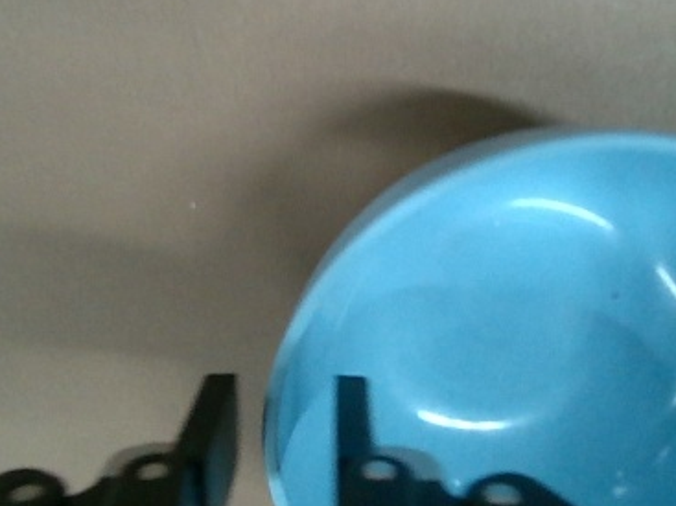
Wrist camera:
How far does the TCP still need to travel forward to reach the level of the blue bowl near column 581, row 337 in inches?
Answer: 1
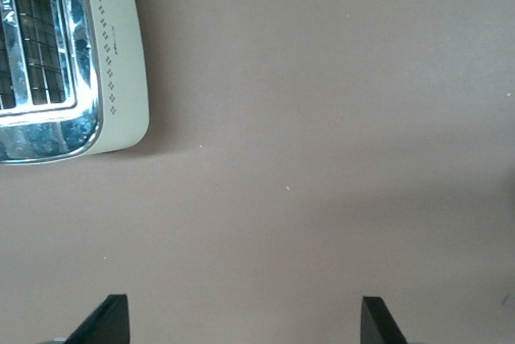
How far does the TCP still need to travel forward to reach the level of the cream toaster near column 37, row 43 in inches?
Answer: 10
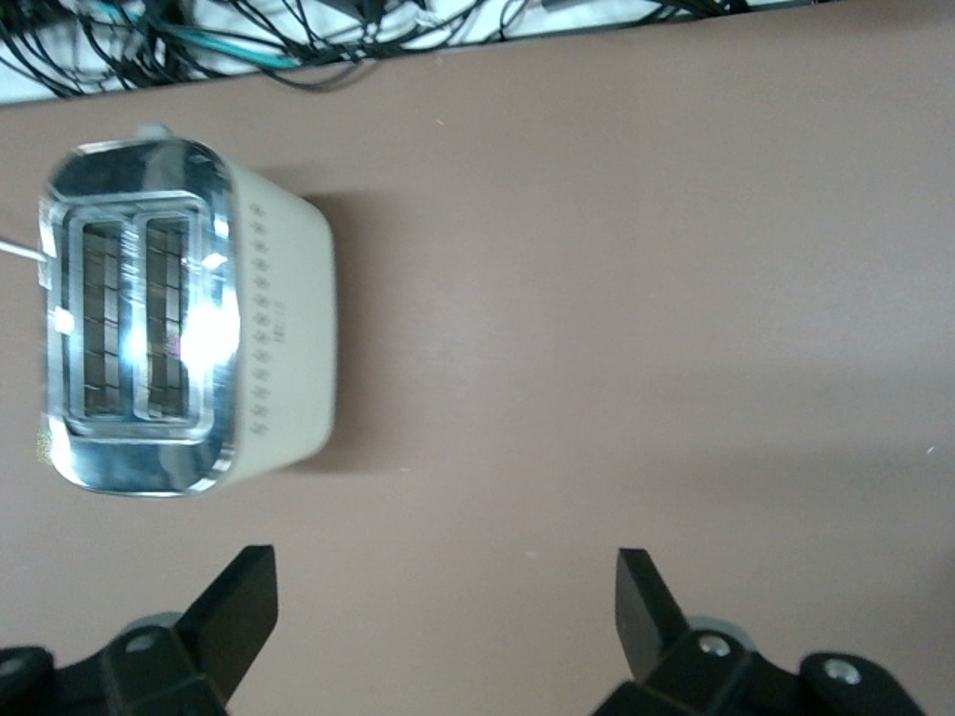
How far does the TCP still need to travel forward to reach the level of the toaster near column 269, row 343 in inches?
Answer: 11
